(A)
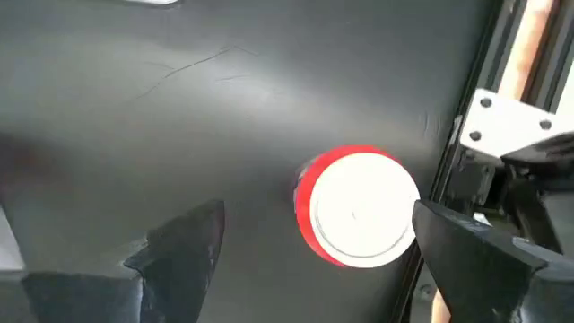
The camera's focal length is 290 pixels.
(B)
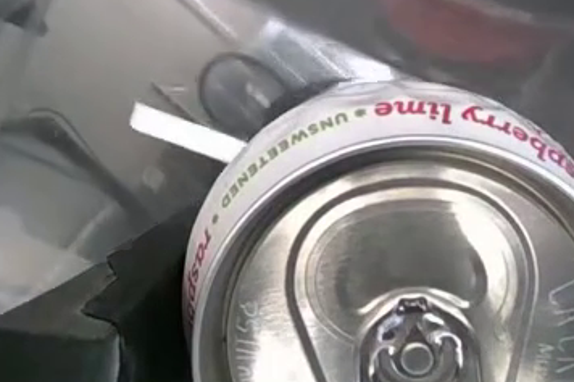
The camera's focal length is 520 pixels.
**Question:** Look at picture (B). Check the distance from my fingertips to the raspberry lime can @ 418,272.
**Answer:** I estimate 0.043 metres.

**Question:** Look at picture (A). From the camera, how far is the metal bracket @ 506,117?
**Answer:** 0.238 metres.

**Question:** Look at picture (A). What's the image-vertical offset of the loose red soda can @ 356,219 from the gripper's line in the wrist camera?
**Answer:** Just 0.011 metres down.

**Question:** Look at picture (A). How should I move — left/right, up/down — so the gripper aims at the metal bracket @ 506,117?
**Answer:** Adjust 0.169 metres right and 0.007 metres up.

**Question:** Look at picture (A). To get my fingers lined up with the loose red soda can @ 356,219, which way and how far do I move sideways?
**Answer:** Around 0.018 metres right.

